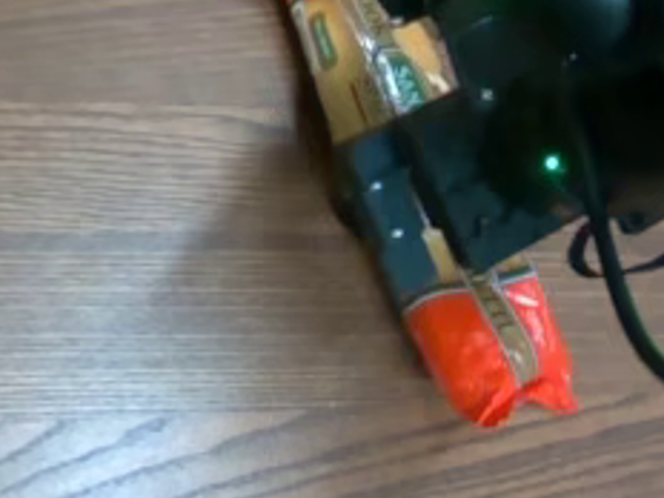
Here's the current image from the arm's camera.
Question: I'd like the distance from the camera to the surface at <12, 107>.
Answer: About 0.46 meters from the camera.

Question: I'd like the distance from the camera to the surface at <281, 18>.
Answer: About 0.53 meters from the camera.

Question: I'd like the distance from the camera to the surface at <353, 178>.
Answer: About 0.38 meters from the camera.

